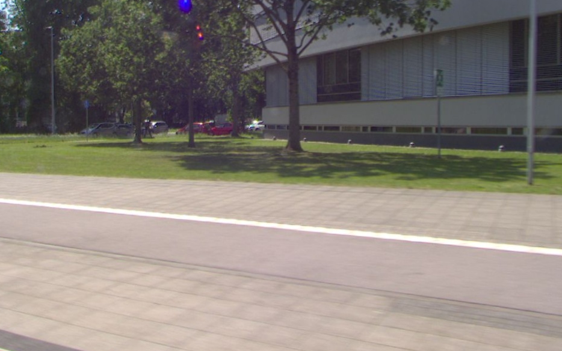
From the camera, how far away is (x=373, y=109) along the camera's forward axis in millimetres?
29179

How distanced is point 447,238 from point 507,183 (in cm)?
503

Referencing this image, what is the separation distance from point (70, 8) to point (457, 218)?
60673 mm

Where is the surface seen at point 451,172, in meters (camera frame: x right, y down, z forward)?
(3.54, -0.08, 12.84)

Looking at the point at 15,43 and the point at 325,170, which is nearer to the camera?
the point at 325,170

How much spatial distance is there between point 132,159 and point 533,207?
1124 centimetres

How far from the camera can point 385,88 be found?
28.4 metres

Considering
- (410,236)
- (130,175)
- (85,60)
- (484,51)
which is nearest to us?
(410,236)

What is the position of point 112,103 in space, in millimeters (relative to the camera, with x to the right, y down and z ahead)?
(-10756, -4388, 36514)

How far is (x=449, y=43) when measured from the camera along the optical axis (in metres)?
25.0

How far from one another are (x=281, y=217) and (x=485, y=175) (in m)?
6.13

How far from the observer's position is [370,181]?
36.8 feet

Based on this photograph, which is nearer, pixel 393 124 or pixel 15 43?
pixel 393 124

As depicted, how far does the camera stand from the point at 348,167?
14020 mm

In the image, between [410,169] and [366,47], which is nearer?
[410,169]

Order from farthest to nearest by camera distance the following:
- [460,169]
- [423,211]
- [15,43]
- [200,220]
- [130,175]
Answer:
[15,43] > [460,169] > [130,175] > [423,211] > [200,220]

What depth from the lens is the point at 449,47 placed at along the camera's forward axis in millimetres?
25081

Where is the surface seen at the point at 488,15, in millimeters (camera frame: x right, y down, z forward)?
(7704, -5783, 22680)

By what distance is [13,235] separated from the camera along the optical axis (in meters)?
6.65

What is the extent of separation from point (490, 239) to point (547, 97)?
17334 mm

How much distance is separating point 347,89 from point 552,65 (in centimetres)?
1123

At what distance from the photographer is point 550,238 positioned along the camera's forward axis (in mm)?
6425

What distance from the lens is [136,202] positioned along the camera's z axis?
9.08 metres
